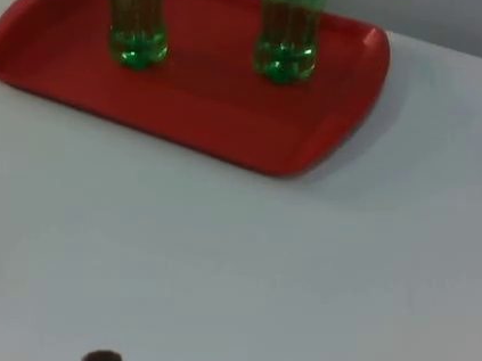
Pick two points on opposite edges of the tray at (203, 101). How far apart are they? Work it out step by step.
Real size ≈ 38.0 cm
Edges: (1, 18), (368, 112)
Size in pixels = √((368 − 1)² + (112 − 18)²) = 379 px
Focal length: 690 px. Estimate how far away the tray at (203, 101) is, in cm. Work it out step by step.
Depth = focal length × real size / size in pixels = 690 × 38.0 / 379 = 69.2 cm
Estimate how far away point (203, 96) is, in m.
0.661
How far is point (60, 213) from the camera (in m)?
0.561
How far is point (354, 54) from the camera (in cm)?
70.4
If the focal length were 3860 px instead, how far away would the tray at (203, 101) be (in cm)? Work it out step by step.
Depth = focal length × real size / size in pixels = 3860 × 38.0 / 379 = 387.0 cm
